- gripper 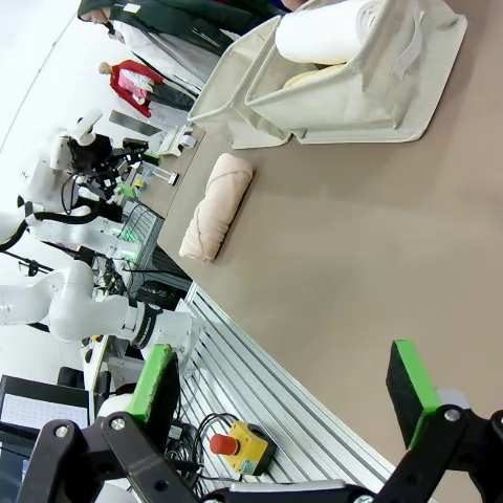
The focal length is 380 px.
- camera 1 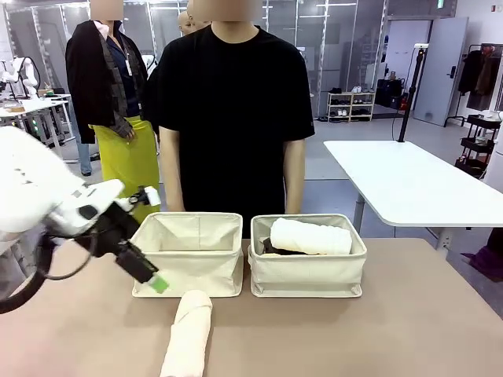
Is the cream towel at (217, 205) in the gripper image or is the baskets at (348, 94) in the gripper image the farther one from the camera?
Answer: cream towel
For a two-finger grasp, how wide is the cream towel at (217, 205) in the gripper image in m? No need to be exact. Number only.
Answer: 0.07
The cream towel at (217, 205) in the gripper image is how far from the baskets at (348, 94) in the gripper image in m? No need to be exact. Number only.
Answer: 0.38
